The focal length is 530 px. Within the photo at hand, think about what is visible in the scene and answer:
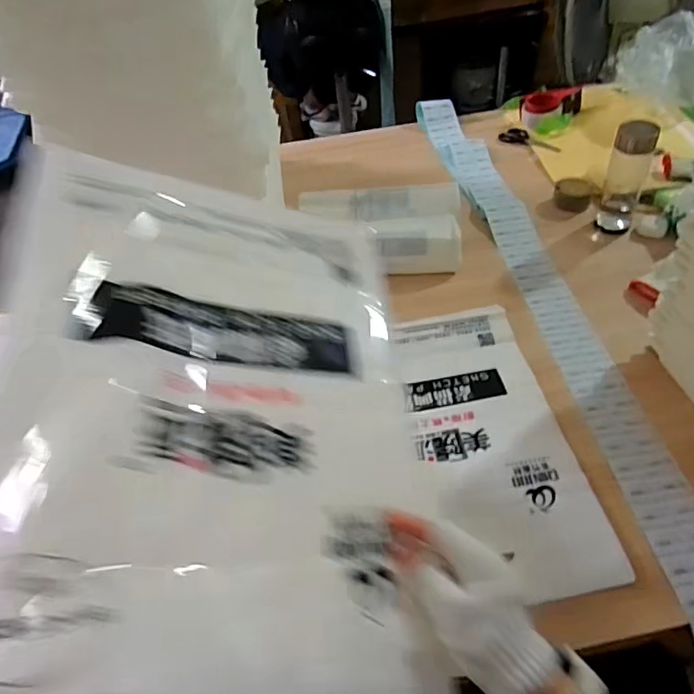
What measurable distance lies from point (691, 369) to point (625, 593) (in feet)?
0.997

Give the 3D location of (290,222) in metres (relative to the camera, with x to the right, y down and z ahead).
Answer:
(-0.051, -0.112, 0.481)

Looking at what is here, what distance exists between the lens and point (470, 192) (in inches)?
41.84

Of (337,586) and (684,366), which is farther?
(684,366)

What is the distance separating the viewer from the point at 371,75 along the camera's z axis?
2176 millimetres

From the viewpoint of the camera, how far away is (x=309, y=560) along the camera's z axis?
0.332m

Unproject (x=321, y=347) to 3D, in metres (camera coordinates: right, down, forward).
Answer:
(-0.021, 0.000, 0.427)

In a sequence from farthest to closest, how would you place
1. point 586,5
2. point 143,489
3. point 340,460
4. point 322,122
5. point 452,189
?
1. point 322,122
2. point 586,5
3. point 452,189
4. point 340,460
5. point 143,489

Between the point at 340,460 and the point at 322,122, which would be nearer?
the point at 340,460

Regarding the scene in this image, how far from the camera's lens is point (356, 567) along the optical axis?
344 mm

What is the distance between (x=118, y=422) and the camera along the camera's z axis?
0.317 meters

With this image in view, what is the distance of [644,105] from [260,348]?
1163 mm

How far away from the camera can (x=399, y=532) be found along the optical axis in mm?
365

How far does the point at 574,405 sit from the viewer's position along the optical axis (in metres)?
0.689

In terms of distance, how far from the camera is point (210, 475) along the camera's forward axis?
0.332 m

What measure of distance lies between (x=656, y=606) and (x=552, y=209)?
0.718 metres

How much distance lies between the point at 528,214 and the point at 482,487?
58.9 centimetres

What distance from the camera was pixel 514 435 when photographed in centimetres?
68.4

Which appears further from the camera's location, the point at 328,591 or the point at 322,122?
the point at 322,122

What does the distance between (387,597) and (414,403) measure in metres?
0.406

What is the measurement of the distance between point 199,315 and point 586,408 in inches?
21.24

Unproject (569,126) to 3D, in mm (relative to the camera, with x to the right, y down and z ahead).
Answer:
(502, -495, 1172)

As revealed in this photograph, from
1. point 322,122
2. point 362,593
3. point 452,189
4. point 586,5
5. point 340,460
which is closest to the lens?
point 362,593
